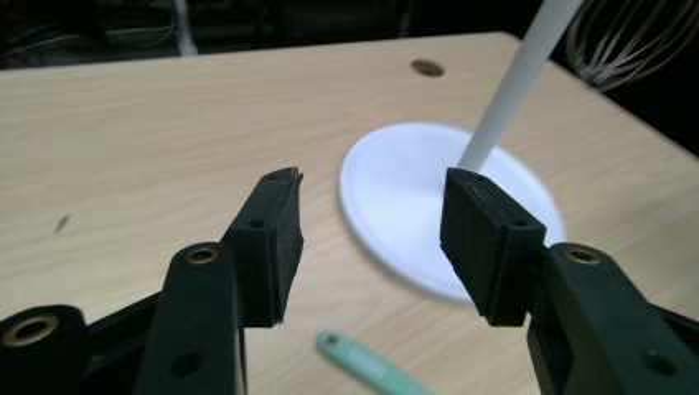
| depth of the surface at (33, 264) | 23.6 centimetres |
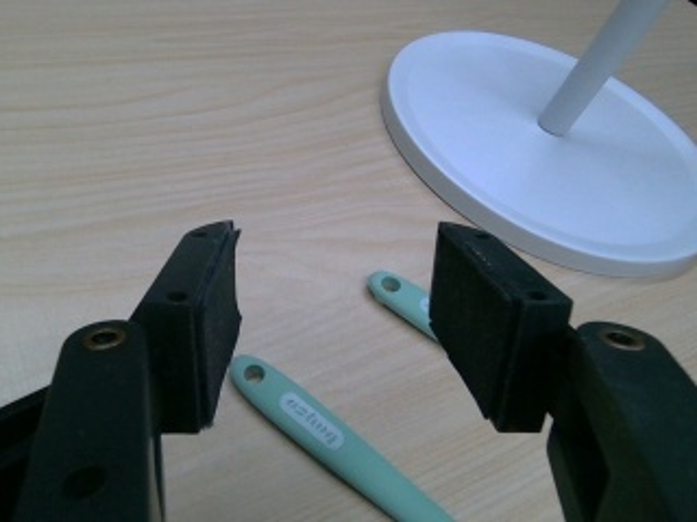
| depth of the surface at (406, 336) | 19.5 centimetres |
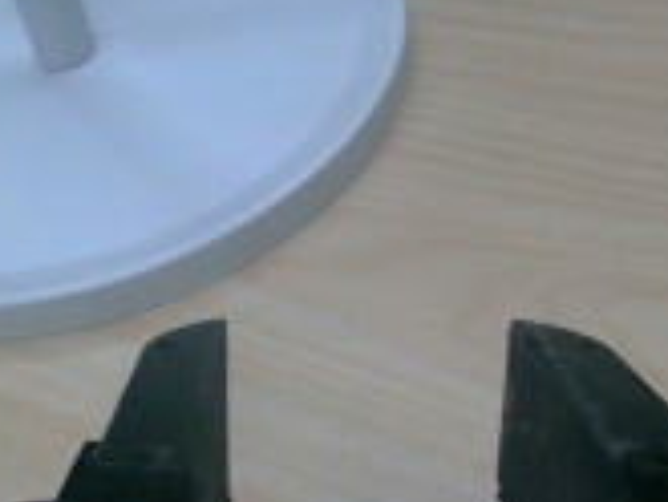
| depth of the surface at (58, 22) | 26.2 centimetres |
